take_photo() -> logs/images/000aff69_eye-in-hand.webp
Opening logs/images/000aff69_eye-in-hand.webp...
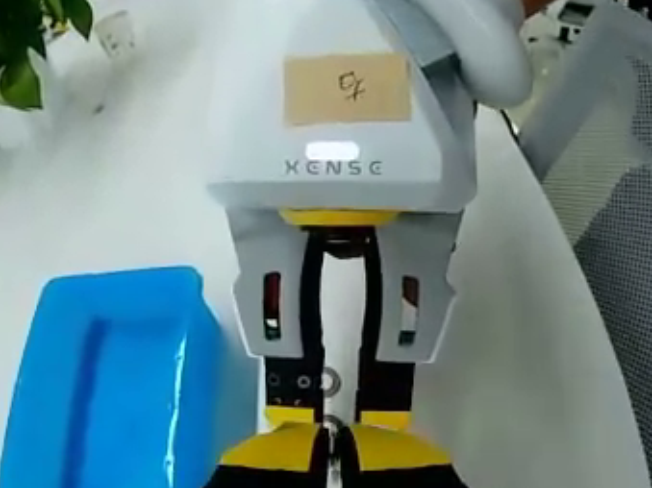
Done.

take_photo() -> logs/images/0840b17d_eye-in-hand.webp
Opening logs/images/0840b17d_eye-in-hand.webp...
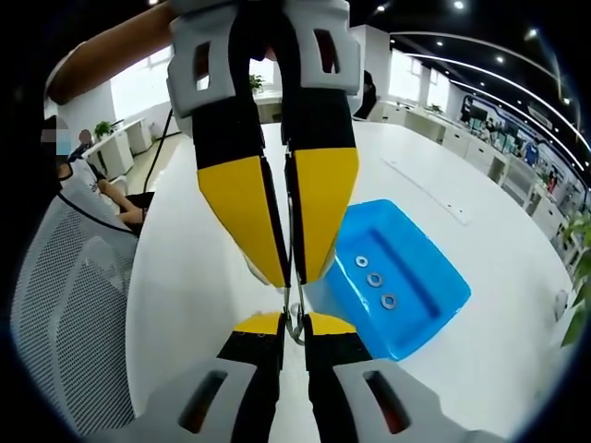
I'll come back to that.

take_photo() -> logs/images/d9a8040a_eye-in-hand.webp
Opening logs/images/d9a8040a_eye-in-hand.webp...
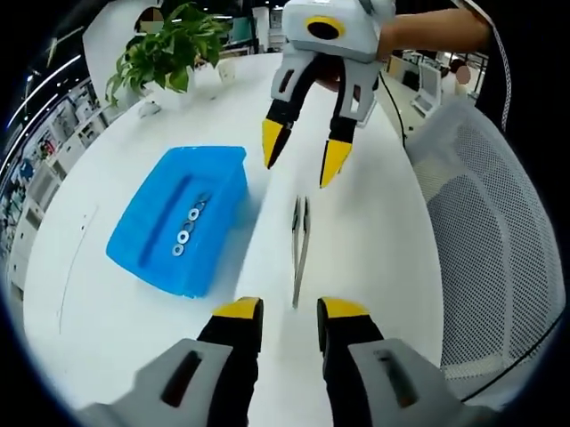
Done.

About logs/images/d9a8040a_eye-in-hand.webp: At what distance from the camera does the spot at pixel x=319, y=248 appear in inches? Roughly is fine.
I'd estimate 7 inches.
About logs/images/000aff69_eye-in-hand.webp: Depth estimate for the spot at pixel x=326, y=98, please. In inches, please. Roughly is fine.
Roughly 3 inches from the viewpoint.
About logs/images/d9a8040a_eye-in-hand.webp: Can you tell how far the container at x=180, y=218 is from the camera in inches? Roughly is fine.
The depth is 8 inches.
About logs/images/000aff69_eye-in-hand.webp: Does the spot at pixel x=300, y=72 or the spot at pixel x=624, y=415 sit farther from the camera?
The spot at pixel x=624, y=415 is the farther one.
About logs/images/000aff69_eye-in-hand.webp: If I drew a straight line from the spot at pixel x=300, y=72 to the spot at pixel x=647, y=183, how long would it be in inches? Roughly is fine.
That's roughly 12 inches.
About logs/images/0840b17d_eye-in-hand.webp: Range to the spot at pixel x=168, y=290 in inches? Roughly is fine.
The depth is 7 inches.
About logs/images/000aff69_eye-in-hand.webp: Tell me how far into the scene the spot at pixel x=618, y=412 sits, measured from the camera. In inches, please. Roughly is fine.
It's roughly 7 inches from the lens.
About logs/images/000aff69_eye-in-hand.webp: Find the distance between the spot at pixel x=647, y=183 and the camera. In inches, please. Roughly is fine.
The depth is 9 inches.
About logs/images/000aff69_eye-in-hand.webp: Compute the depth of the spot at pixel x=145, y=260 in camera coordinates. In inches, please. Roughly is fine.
That's 12 inches.
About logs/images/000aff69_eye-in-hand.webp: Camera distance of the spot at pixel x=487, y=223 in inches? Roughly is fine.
Close to 11 inches.
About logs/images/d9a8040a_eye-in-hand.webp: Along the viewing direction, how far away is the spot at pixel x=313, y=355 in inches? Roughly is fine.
Estimated at 5 inches.
